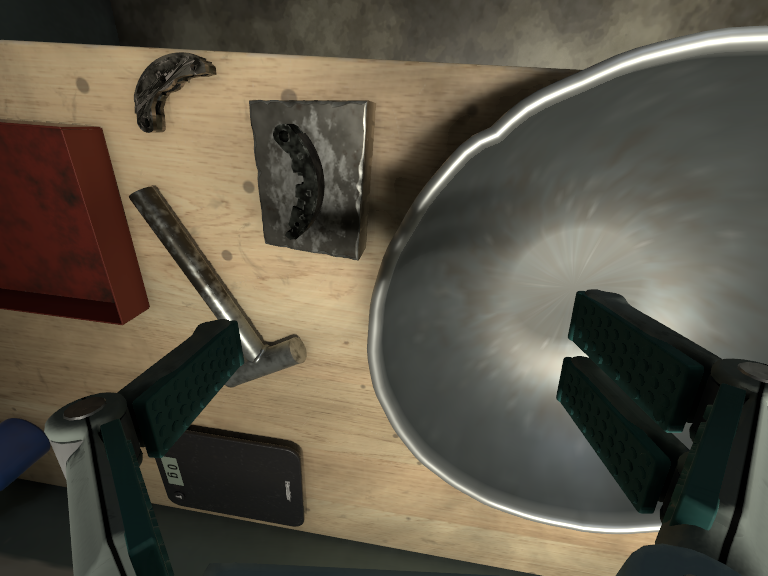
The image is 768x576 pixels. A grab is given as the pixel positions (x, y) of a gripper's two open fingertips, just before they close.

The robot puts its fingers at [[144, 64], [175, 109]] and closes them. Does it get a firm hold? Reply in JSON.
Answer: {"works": true}

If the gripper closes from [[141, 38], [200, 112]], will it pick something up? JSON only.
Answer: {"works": true}

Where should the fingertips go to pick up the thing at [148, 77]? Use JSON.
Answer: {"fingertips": [[146, 56], [185, 105]]}

